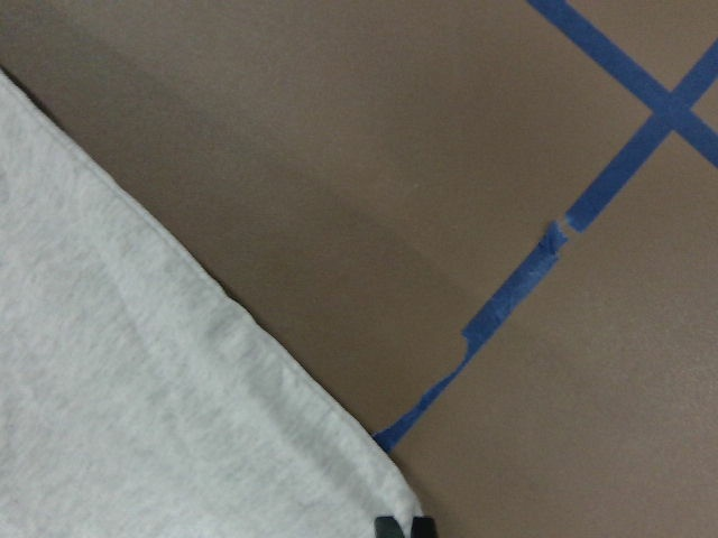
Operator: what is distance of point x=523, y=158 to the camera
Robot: 20.4 cm.
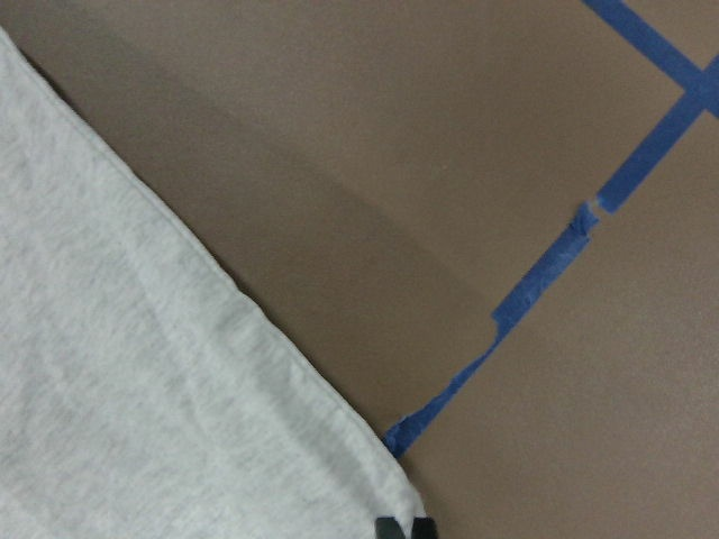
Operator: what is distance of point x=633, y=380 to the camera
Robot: 20.2 cm.
